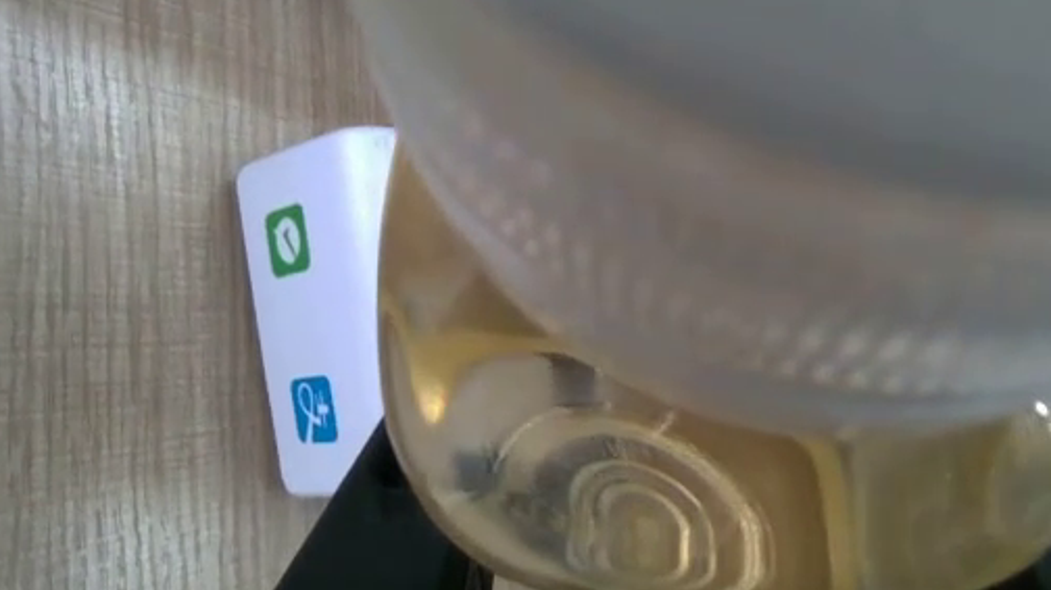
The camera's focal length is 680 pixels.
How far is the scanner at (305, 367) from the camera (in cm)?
18.0
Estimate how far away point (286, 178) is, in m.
0.177
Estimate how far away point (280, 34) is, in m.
0.210
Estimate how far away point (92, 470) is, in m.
0.159
